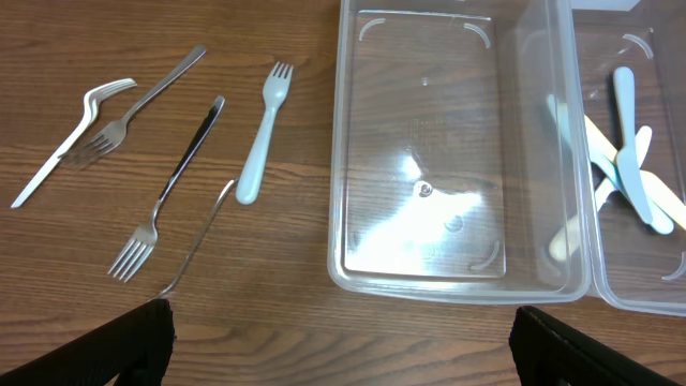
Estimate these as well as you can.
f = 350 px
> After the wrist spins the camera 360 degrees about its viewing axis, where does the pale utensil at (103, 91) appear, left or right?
left
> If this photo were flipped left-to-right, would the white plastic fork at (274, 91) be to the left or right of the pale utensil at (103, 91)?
left
